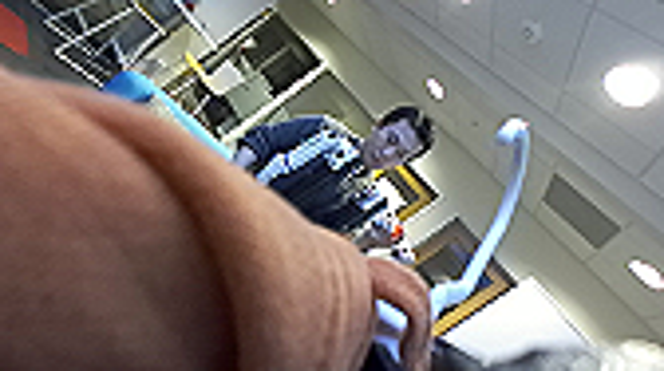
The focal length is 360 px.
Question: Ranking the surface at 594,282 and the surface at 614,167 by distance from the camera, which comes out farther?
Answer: the surface at 594,282

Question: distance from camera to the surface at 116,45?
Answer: 3.38 m

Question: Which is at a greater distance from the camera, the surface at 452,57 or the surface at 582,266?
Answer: the surface at 582,266

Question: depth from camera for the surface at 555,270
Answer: 3.33 m

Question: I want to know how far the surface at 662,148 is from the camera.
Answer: 1.96 m

